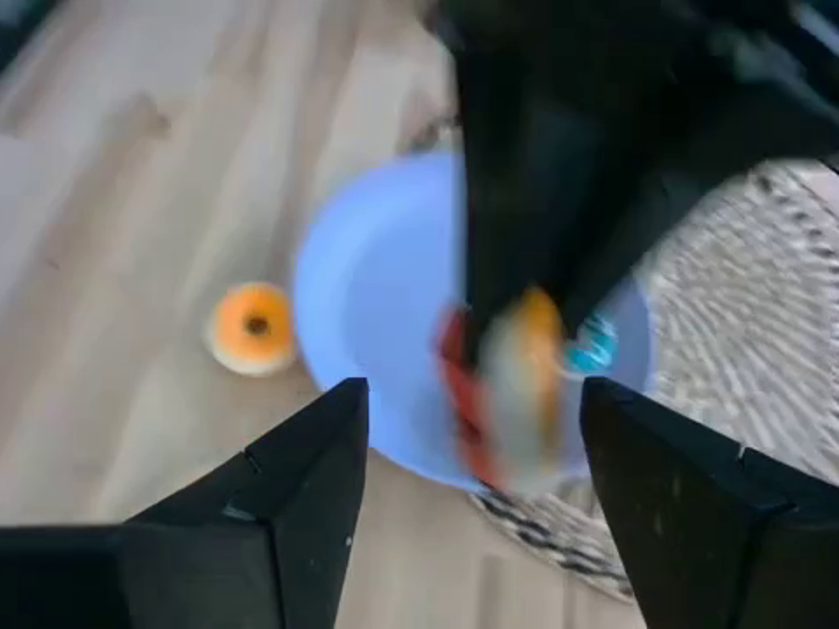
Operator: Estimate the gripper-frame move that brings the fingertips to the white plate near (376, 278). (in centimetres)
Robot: left by 4.3 / down by 3.8 / forward by 20.7
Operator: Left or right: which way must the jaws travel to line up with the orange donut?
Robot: left
